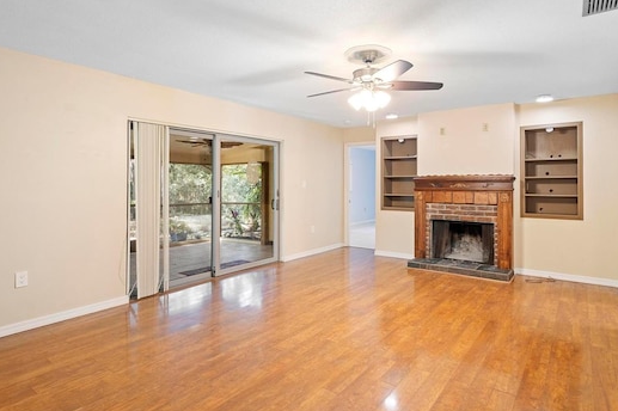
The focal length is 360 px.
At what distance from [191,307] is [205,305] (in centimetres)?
14

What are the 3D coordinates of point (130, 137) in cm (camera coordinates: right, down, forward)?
(-198, -76, 416)

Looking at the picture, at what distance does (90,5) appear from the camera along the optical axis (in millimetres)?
2471

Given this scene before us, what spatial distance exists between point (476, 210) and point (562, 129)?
1.64 metres

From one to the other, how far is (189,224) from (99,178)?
1260 mm

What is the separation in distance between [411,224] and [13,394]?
17.5 feet

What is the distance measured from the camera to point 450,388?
2.25m

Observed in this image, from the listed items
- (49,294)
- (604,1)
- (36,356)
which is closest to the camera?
(604,1)

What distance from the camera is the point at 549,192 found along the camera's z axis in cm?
500

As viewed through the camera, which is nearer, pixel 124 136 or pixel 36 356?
pixel 36 356

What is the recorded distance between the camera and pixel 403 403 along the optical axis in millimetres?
2127

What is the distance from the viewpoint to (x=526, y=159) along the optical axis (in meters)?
5.04

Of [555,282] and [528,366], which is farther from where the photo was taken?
[555,282]

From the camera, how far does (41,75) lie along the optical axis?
11.4 ft

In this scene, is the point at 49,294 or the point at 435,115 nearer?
the point at 49,294

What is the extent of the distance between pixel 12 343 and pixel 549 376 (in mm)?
4113

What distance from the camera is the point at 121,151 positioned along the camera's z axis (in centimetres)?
406

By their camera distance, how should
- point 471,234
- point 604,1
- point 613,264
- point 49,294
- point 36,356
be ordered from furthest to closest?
point 471,234
point 613,264
point 49,294
point 36,356
point 604,1

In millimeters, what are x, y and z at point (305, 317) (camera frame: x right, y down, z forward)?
(-24, 1085, 3555)

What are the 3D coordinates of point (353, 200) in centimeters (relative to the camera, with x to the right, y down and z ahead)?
(138, -17, 1099)

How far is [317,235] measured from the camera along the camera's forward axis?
22.5ft

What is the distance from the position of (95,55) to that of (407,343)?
3744mm

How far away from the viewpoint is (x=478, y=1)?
7.20 feet
